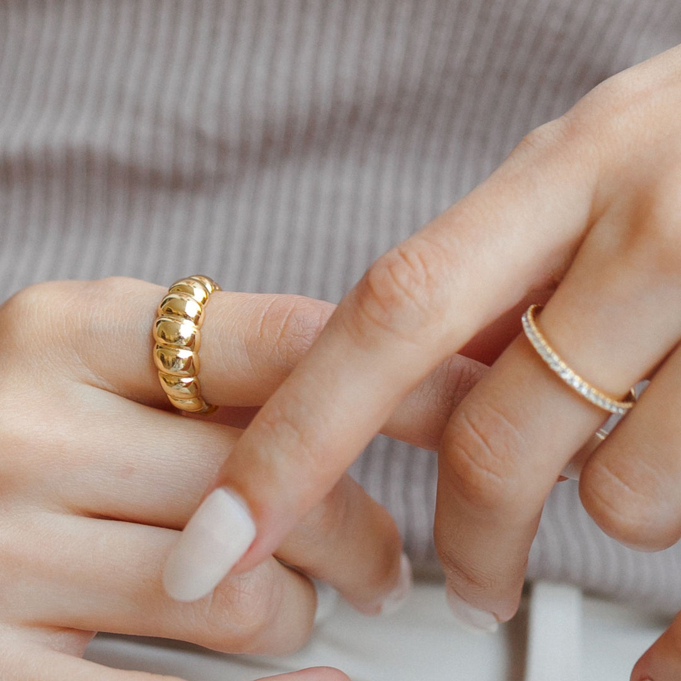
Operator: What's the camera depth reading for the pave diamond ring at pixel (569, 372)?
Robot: Roughly 14.7 cm.
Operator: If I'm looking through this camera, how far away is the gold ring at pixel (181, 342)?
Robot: Roughly 16.8 cm.
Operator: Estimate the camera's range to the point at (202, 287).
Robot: Roughly 17.5 cm.
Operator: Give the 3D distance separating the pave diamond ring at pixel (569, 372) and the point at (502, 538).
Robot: Roughly 3.0 cm.
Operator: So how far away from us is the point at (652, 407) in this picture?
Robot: Roughly 14.8 cm.
